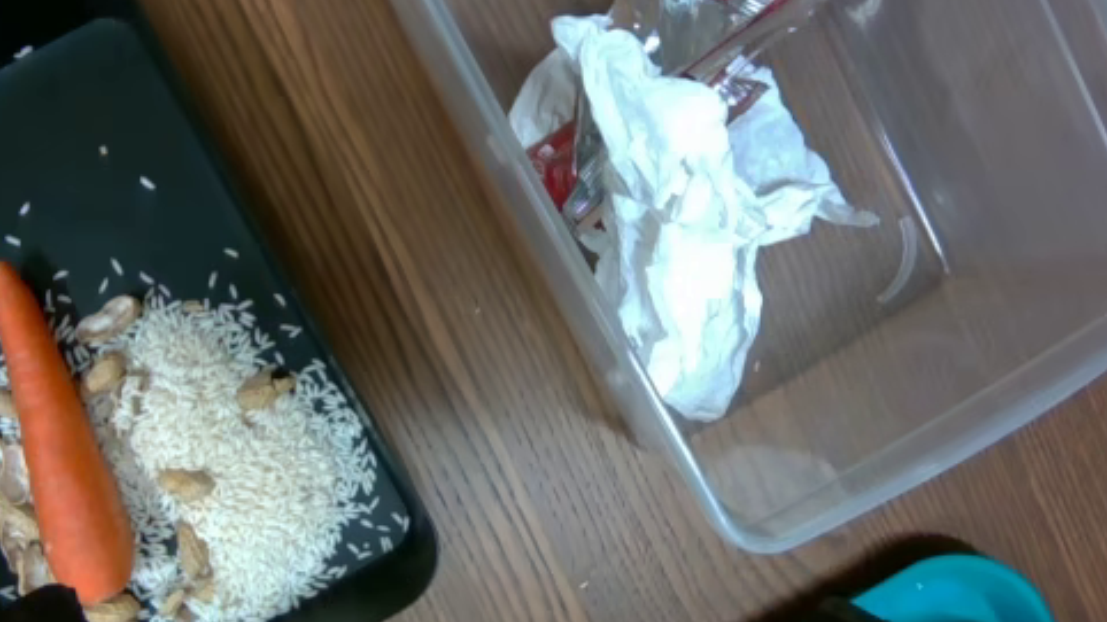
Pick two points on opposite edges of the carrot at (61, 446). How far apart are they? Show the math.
Real span ~ 13.3 cm
Edge pixels: (10, 266), (104, 597)
Span in pixels = sqrt((104 - 10)**2 + (597 - 266)**2) = 344 px
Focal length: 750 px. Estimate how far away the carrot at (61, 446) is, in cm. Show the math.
Distance = focal length * real span / span in pixels = 750 * 13.3 / 344 = 29.0 cm
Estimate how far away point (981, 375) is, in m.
0.33
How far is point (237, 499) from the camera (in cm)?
30.3
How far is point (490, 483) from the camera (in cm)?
31.9
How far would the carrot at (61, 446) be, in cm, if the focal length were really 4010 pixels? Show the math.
Distance = focal length * real span / span in pixels = 4010 * 13.3 / 344 = 155.0 cm
